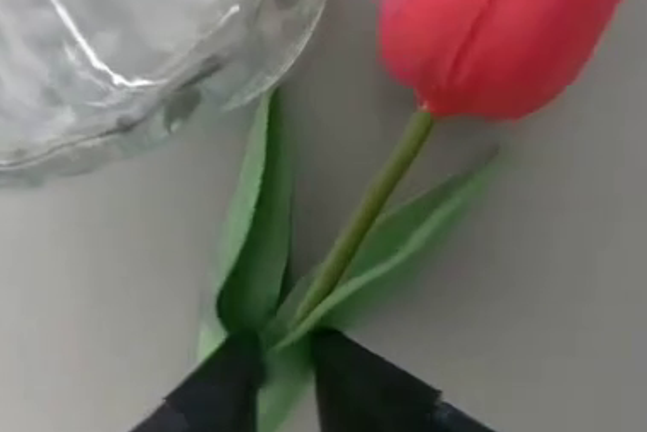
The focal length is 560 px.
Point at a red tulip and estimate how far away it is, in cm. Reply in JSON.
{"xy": [504, 26], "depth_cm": 8.3}
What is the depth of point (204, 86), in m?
0.107
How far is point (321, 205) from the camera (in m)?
0.109
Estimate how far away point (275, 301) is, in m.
0.113
